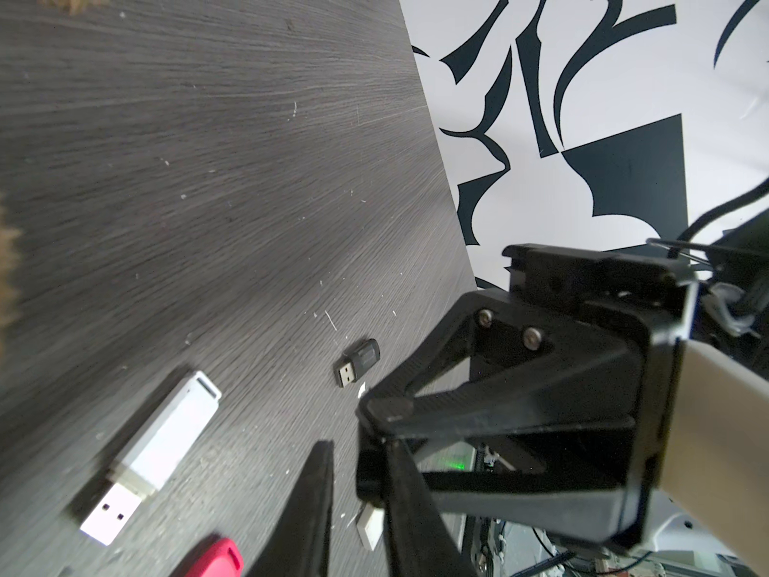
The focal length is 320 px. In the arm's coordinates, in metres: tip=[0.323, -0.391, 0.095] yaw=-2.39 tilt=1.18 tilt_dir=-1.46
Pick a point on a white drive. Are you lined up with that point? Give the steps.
White drive: pixel (163, 449)
Going straight down, the gripper lands at: (353, 460)
Gap right in the picture ≈ -0.021 m
Gap up in the picture ≈ 0.001 m
Picture right, in the arm's axes = (cos(yaw), sin(yaw)) = (cos(-2.39), sin(-2.39)) = (-0.731, -0.683)
Picture up, in the arm's axes = (-sin(yaw), cos(yaw)) = (0.683, -0.731)
Move = gap right × picture right + gap up × picture up = -0.021 × (-0.731, -0.683) + 0.001 × (0.683, -0.731) = (0.016, 0.014) m
Goal = tip + move = (0.323, -0.391) + (0.016, 0.014) = (0.339, -0.377) m
Length of the move = √(0.016² + 0.014²) = 0.021 m
Lined up (within 0.02 m)? 0.021 ≥ 0.02, so no
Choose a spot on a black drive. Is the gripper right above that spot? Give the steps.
Black drive: pixel (357, 362)
Going straight down, the gripper lands at: (353, 460)
Gap right in the picture ≈ 0.107 m
Gap up in the picture ≈ 0.043 m
Picture right, in the arm's axes = (cos(yaw), sin(yaw)) = (cos(-2.39), sin(-2.39)) = (-0.731, -0.683)
Picture up, in the arm's axes = (-sin(yaw), cos(yaw)) = (0.683, -0.731)
Move = gap right × picture right + gap up × picture up = 0.107 × (-0.731, -0.683) + 0.043 × (0.683, -0.731) = (-0.049, -0.105) m
Goal = tip + move = (0.323, -0.391) + (-0.049, -0.105) = (0.274, -0.496) m
Length of the move = √((-0.049)² + (-0.105)²) = 0.116 m
Lined up (within 0.02 m)? 0.116 ≥ 0.02, so no
